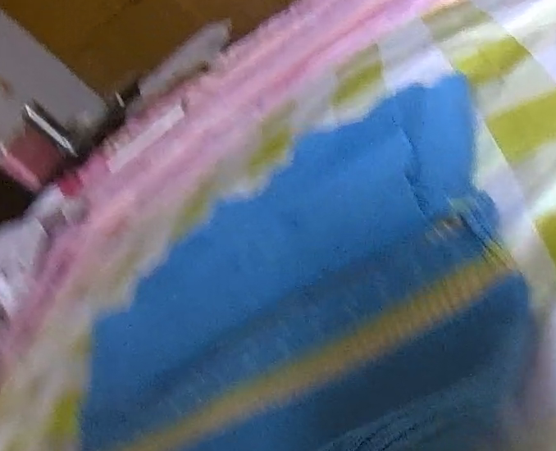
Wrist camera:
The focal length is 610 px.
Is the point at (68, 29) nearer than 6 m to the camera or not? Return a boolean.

true

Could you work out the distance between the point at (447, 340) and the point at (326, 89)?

0.415 m

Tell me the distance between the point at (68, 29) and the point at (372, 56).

2.073 m

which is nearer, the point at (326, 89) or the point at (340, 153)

the point at (340, 153)

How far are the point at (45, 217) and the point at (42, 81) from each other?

1.378 m

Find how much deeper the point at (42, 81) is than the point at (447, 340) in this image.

2.020 m

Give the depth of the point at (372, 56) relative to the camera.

0.618 m

